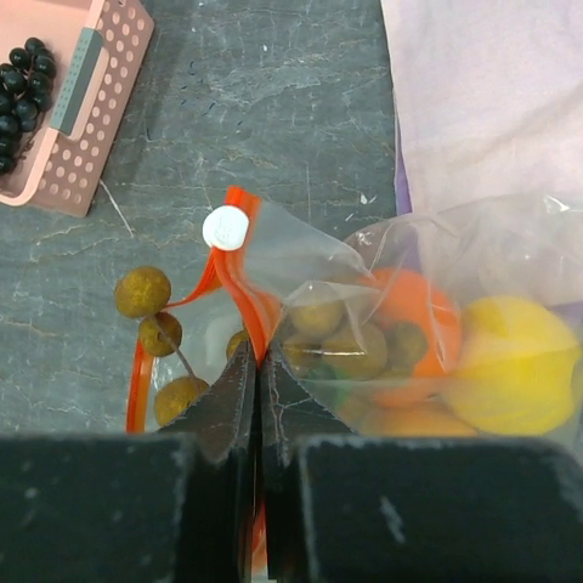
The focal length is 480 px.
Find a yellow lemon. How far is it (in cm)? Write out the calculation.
Location: (514, 388)
Edges: (462, 354), (575, 382)
Apparent size = sqrt((575 - 462)^2 + (382 - 354)^2) = 116 px
Actual size ≈ 7.0 cm
Depth = focal length * actual size / apparent size = 480 * 7.0 / 116 = 29.0 cm
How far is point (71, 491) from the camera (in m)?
0.032
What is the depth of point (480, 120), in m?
0.331
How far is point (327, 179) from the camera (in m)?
0.373
